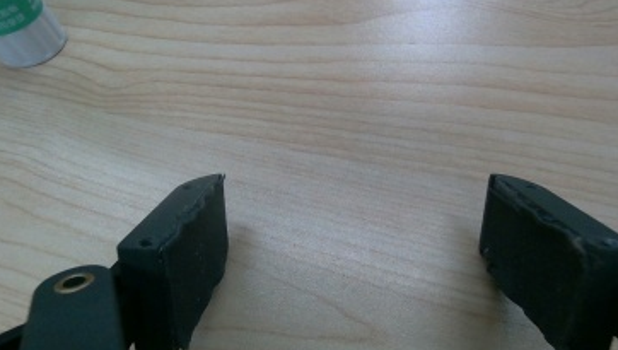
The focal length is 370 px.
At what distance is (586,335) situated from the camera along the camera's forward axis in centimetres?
6.3

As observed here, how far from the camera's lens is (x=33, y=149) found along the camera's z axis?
0.12 metres

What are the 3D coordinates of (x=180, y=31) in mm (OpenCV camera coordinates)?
(-52, -58, 150)

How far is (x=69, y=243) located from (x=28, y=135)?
0.05 m

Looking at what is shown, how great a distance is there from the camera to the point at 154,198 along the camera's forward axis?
11.5 centimetres

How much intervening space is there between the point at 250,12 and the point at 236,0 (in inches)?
0.40

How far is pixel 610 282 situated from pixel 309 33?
0.13 meters

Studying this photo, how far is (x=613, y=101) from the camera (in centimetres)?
12.8

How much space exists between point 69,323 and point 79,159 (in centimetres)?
8.4

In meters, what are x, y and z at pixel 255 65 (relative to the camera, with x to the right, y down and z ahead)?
(-0.020, -0.041, 0.141)

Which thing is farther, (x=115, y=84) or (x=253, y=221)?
(x=115, y=84)

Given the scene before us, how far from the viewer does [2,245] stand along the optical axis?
0.11 m

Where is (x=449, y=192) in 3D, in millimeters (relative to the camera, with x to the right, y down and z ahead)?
(44, 5, 113)

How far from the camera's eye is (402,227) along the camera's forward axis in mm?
108

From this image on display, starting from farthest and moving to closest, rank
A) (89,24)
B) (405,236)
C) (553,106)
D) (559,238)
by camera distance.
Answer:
(89,24)
(553,106)
(405,236)
(559,238)

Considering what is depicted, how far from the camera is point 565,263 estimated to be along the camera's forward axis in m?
0.06

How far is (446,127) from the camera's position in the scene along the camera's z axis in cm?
12.5

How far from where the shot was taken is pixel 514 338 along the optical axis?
9.3cm

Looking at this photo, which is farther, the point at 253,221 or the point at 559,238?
the point at 253,221

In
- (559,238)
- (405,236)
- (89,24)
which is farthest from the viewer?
(89,24)

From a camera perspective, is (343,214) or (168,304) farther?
(343,214)

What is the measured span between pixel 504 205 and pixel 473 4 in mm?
113
